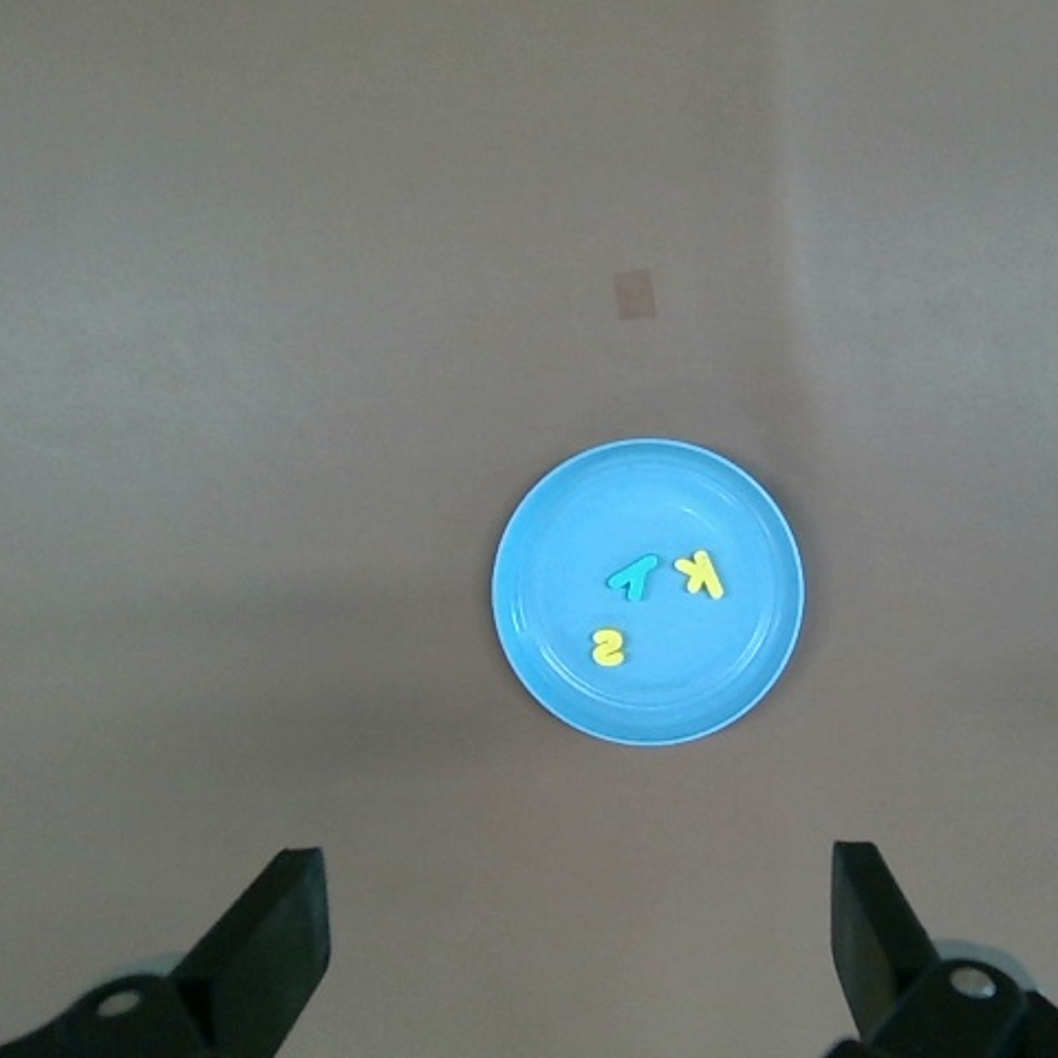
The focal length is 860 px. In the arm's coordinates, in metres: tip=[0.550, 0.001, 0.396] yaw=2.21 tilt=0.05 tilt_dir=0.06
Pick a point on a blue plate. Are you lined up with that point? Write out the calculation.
Blue plate: pixel (646, 567)
Going straight down, the gripper lands at: (639, 554)
Offset right in the image ≈ 0.004 m
Offset up in the image ≈ -0.008 m
Image right, in the arm's axes = (cos(yaw), sin(yaw)) = (cos(2.21), sin(2.21)) = (-0.597, 0.803)
Image up, in the arm's axes = (-sin(yaw), cos(yaw)) = (-0.803, -0.597)
Move = offset right · image right + offset up · image up = 0.004 · (-0.597, 0.803) + (-0.008) · (-0.803, -0.597) = (0.004, 0.008) m
Goal = tip + move = (0.550, 0.001) + (0.004, 0.008) = (0.554, 0.009) m
Distance to move = √(0.004² + 0.008²) = 0.009 m
Lined up (within 0.02 m)? 0.009 < 0.02, so yes
